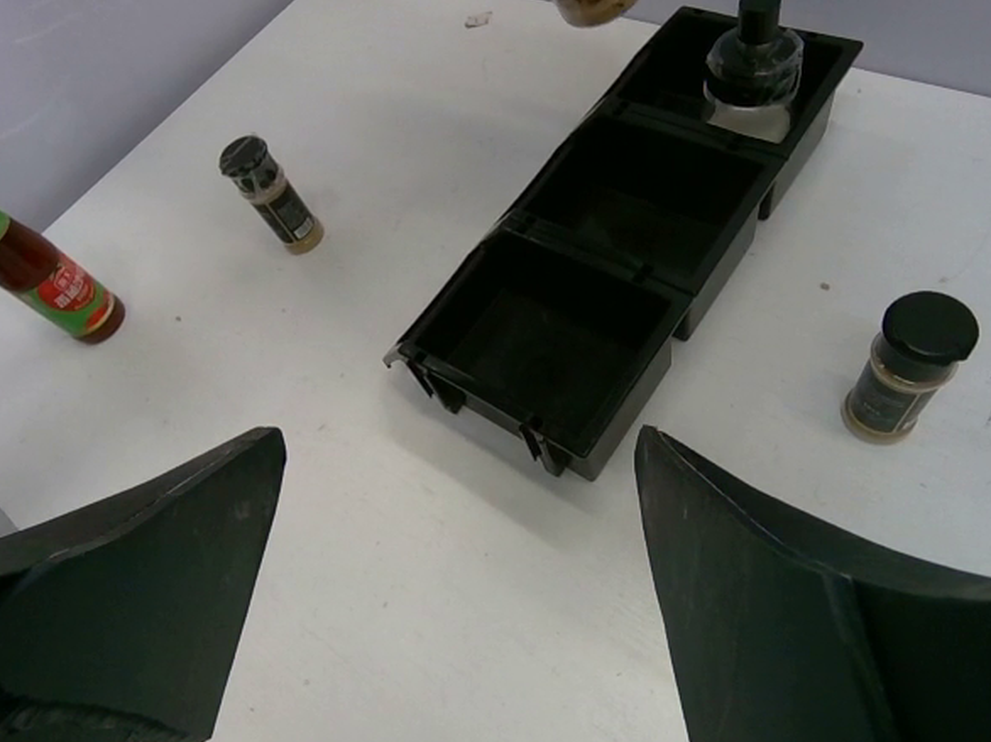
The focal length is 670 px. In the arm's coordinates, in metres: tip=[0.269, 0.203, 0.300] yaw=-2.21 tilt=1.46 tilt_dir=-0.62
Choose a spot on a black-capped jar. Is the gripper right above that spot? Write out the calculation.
Black-capped jar: at (930, 332)
Spot straight below the gripper: (589, 659)
Offset right in the image ≈ 0.188 m
Offset up in the image ≈ 0.125 m
Image right, in the arm's axes = (cos(yaw), sin(yaw)) = (cos(-2.21), sin(-2.21)) = (-0.597, -0.803)
Image up, in the arm's axes = (-sin(yaw), cos(yaw)) = (0.803, -0.597)
Move = offset right · image right + offset up · image up = 0.188 · (-0.597, -0.803) + 0.125 · (0.803, -0.597) = (-0.012, -0.226) m
Target = tip + move = (0.269, 0.203) + (-0.012, -0.226) = (0.257, -0.023) m
Length of the move = √((-0.012)² + (-0.226)²) = 0.226 m
Lined up (within 0.02 m)? 0.226 ≥ 0.02, so no
